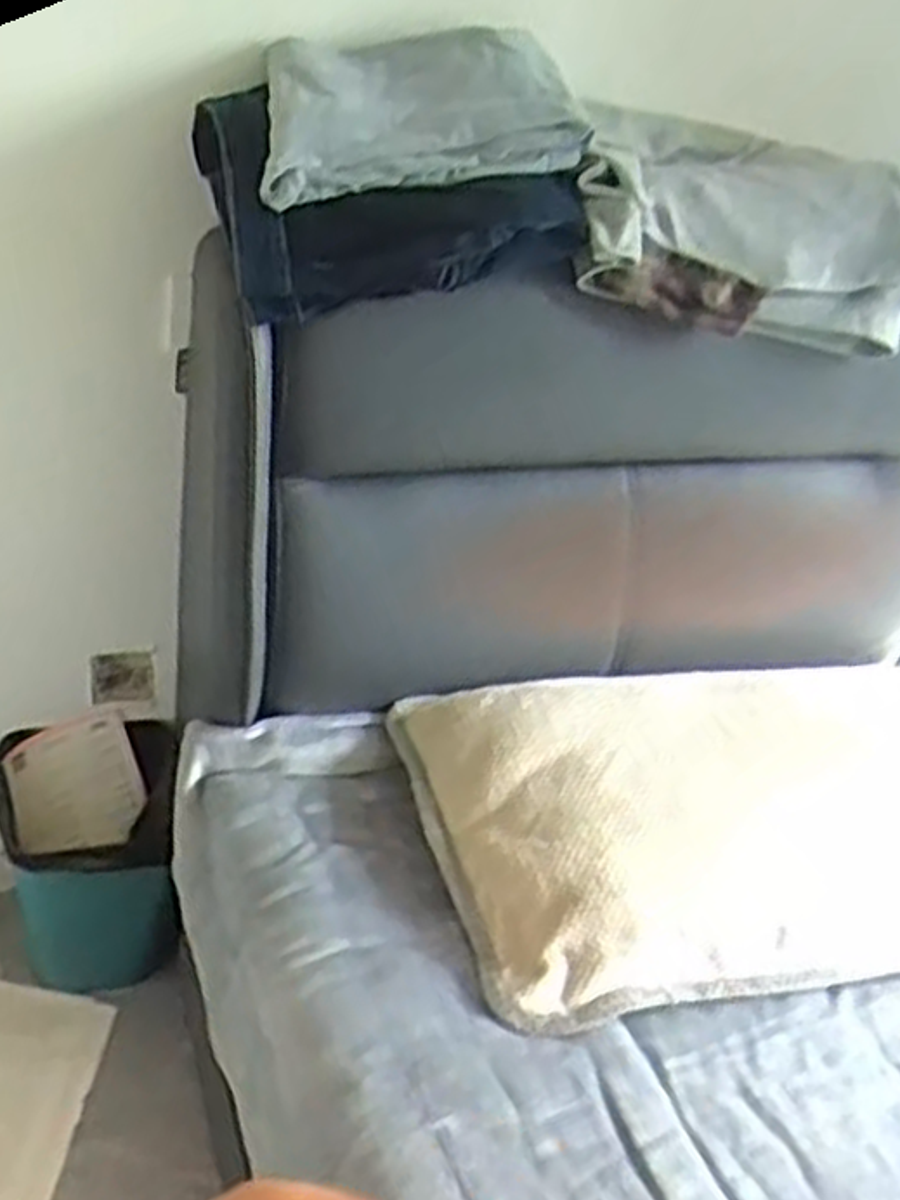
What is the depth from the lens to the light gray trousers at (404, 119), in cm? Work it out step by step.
Edges: (261, 180), (592, 132)
Physical size across the view ~ 33.0 cm
Apparent size = sqrt((592 - 261)**2 + (180 - 132)**2) = 334 px
Focal length ~ 1260 px
Depth = focal length * physical size / apparent size = 1260 * 33.0 / 334 = 124.5 cm
